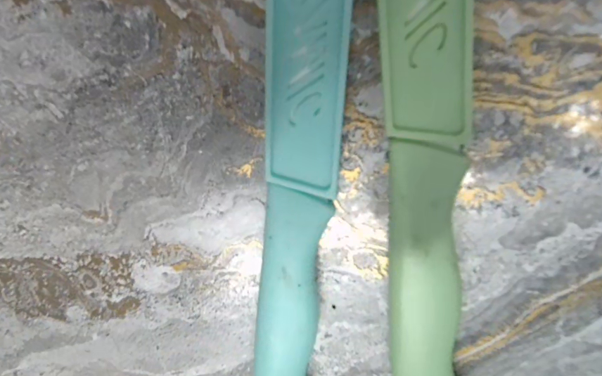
[request] how about the green knife @ [422, 111], is it farther than 5 centimeters from the camera
(yes/no)
[reply] Yes
[request] how far away is the surface at [465, 363] from the camera in this shot
Report lengths in centimeters.
[reply] 15.0
[request] Give the depth of the teal knife @ [287, 150] relative to the camera. Report lengths in centimeters.
[reply] 12.4
[request] Give me the depth of the surface at [252, 121]. Report lengths in centimeters.
[reply] 12.5
[request] Determine whether the surface at [555, 98] is positioned at a distance of less than 7 centimeters from the camera. (yes/no)
[reply] No
